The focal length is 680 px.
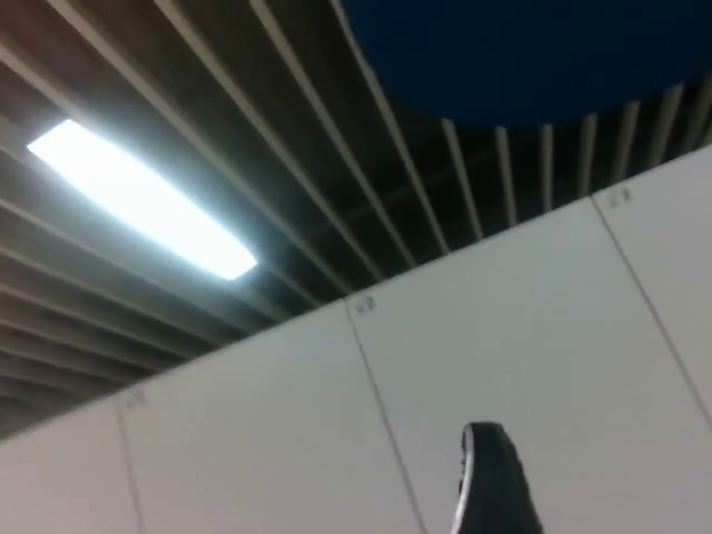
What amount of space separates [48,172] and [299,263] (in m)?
1.408

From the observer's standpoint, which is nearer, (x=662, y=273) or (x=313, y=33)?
(x=662, y=273)

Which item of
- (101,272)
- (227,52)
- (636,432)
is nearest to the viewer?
(636,432)

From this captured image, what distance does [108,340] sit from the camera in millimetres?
3379

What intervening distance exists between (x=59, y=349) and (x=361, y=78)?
1.948 m

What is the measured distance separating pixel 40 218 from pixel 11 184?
155mm

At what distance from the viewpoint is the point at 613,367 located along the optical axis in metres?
0.790

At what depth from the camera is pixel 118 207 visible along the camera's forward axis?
2449mm

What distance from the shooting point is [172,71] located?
2206 mm

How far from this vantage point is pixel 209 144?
2.361 meters

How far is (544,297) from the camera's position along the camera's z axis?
2.772 ft

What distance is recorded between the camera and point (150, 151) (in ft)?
8.047

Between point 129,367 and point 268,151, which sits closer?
point 268,151

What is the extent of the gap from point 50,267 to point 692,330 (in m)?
2.472

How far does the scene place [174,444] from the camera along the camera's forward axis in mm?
942

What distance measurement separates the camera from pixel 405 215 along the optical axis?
11.261 feet

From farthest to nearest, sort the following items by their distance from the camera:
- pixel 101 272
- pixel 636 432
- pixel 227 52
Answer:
1. pixel 101 272
2. pixel 227 52
3. pixel 636 432

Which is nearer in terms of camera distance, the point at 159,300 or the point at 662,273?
the point at 662,273

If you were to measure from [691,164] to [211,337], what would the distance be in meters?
3.052

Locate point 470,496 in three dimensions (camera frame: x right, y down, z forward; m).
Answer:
(0.015, 0.029, 0.091)

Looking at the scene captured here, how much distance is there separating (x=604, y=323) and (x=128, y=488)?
66.0 cm

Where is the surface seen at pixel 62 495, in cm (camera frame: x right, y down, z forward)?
(-42.1, 30.7, 97.6)

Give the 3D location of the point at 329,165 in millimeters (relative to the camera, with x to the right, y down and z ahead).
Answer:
(-130, -486, 2900)
